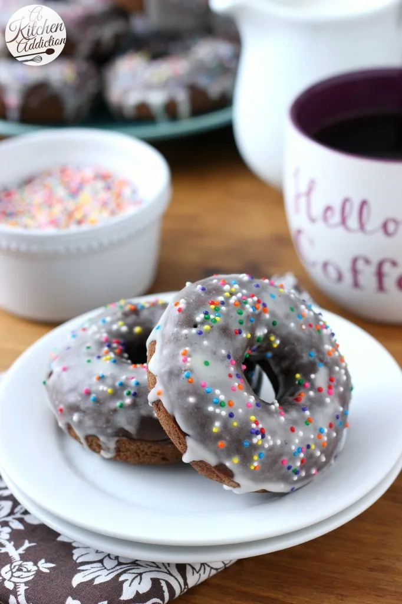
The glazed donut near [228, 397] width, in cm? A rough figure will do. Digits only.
8
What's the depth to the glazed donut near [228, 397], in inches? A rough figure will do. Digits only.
15
